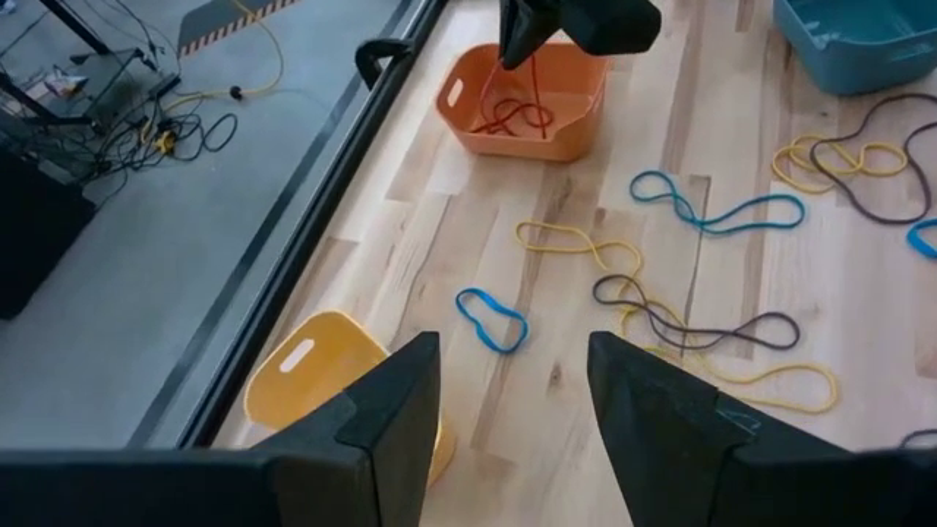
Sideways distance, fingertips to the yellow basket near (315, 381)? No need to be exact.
14 cm left

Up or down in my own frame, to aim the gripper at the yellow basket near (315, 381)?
down

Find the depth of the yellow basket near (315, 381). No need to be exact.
40 cm

